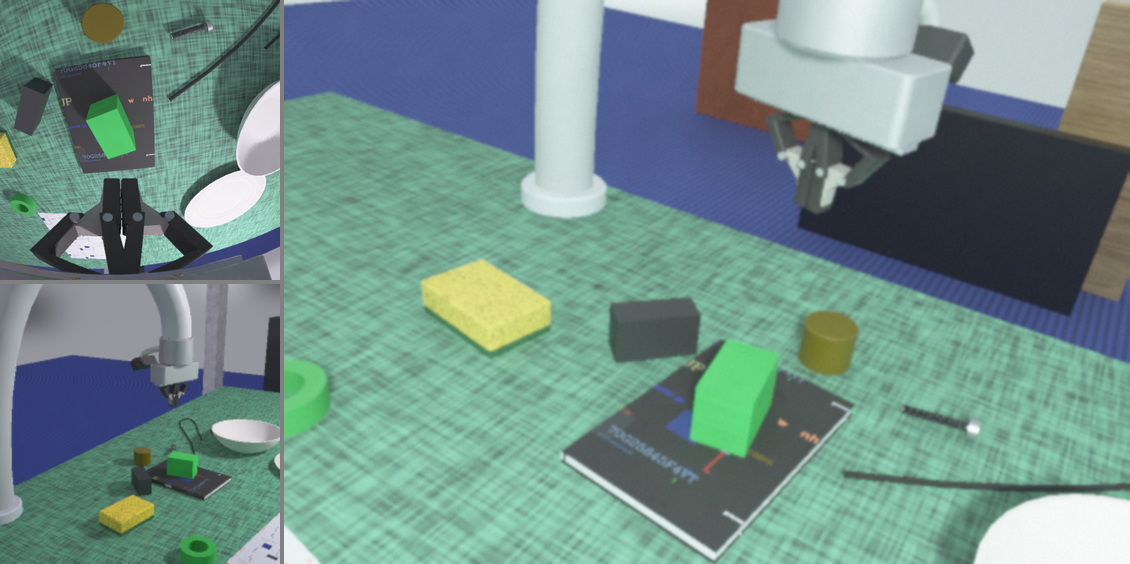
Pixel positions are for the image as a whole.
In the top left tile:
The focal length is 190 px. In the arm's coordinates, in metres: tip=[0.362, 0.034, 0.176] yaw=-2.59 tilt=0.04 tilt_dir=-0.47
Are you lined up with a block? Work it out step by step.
Block: pixel (111, 126)
Going straight down, the gripper lands at: (117, 91)
Gap right in the picture: about -0.006 m
Gap up in the picture: about -0.025 m
Picture right, in the arm's axes = (cos(yaw), sin(yaw)) = (cos(-2.59), sin(-2.59)) = (-0.852, -0.524)
Picture up, in the arm's axes = (-sin(yaw), cos(yaw)) = (0.524, -0.852)
Move = gap right * picture right + gap up * picture up = -0.006 * (-0.852, -0.524) + (-0.025) * (0.524, -0.852) = (-0.008, 0.024) m
Target = tip + move = (0.362, 0.034) + (-0.008, 0.024) = (0.354, 0.058) m
Distance to move = sqrt((-0.008)^2 + 0.024^2) = 0.025 m
Lined up (within 0.02 m)? 0.025 >= 0.02, so no
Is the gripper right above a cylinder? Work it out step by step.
Cylinder: pixel (102, 23)
Going straight down, the gripper lands at: (117, 91)
Gap right in the picture: about -0.017 m
Gap up in the picture: about 0.083 m
Picture right, in the arm's axes = (cos(yaw), sin(yaw)) = (cos(-2.59), sin(-2.59)) = (-0.852, -0.524)
Picture up, in the arm's axes = (-sin(yaw), cos(yaw)) = (0.524, -0.852)
Move = gap right * picture right + gap up * picture up = -0.017 * (-0.852, -0.524) + 0.083 * (0.524, -0.852) = (0.058, -0.062) m
Target = tip + move = (0.362, 0.034) + (0.058, -0.062) = (0.420, -0.028) m
Distance to move = sqrt(0.058^2 + (-0.062)^2) = 0.085 m
Lined up (within 0.02 m)? 0.085 >= 0.02, so no
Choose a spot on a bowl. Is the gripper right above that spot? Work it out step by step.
Bowl: pixel (276, 126)
Going straight down, the gripper lands at: (117, 91)
Gap right in the picture: about 0.290 m
Gap up in the picture: about -0.041 m
Picture right, in the arm's axes = (cos(yaw), sin(yaw)) = (cos(-2.59), sin(-2.59)) = (-0.852, -0.524)
Picture up, in the arm's axes = (-sin(yaw), cos(yaw)) = (0.524, -0.852)
Move = gap right * picture right + gap up * picture up = 0.290 * (-0.852, -0.524) + (-0.041) * (0.524, -0.852) = (-0.269, -0.117) m
Target = tip + move = (0.362, 0.034) + (-0.269, -0.117) = (0.093, -0.083) m
Distance to move = sqrt((-0.269)^2 + (-0.117)^2) = 0.293 m
Lined up (within 0.02 m)? 0.293 >= 0.02, so no
